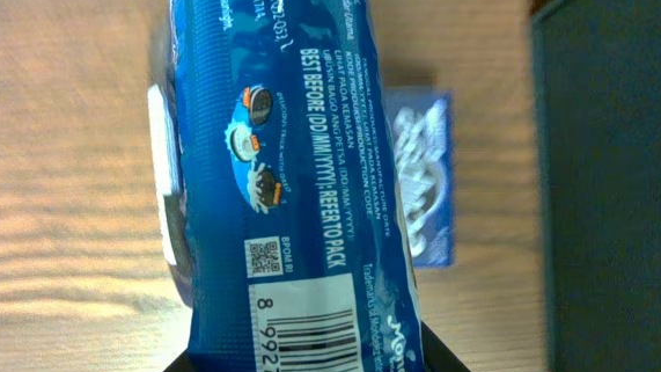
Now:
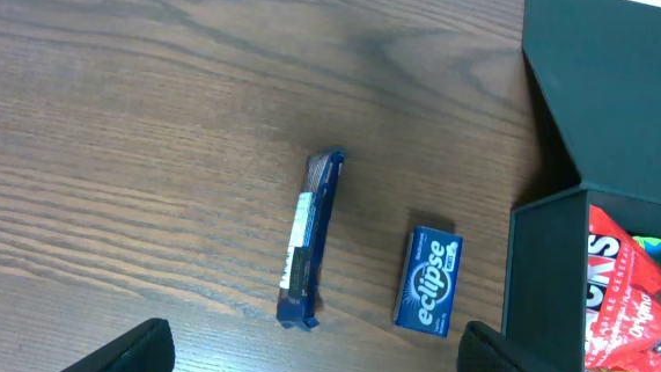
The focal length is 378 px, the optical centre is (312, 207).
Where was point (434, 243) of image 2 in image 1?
[404, 113]
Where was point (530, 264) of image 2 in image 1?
[584, 101]
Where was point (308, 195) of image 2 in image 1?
[154, 93]
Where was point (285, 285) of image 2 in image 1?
[168, 257]
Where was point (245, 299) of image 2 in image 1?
[131, 287]
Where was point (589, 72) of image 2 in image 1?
out of view
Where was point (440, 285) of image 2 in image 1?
[427, 184]
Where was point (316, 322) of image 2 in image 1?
hidden
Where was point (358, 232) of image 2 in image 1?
hidden
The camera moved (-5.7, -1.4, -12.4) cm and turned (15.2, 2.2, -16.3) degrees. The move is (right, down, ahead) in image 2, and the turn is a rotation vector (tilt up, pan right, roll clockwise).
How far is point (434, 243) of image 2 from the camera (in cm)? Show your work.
Same point in image 1: (404, 113)
Lens distortion: small
With the camera's turn undone = (404, 113) rotated by (-15.2, -2.2, 16.3) degrees = (395, 241)
Parallax in x = 395 - 434 = -39 px
Pixels from centre = 395 - 312 = 83 px
Depth = (focal length × move right - pixels from centre × move ahead) / parallax = (378 × (-5.7) - 83 × (-12.4)) / (-39) = (-2154.6 - (-1029.2)) / (-39) = -1125.4 / (-39) = 28.9 cm
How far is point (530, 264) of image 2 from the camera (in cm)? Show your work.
Same point in image 1: (584, 101)
Lens distortion: small
With the camera's turn undone = (584, 101) rotated by (-15.2, -2.2, 16.3) degrees = (564, 279)
Parallax in x = 564 - 530 = 34 px
Pixels from centre = 564 - 312 = 252 px
Depth = (focal length × move right - pixels from centre × move ahead) / parallax = (378 × (-5.7) - 252 × (-12.4)) / 34 = (-2154.6 - (-3124.8)) / 34 = 970.2 / 34 = 28.5 cm
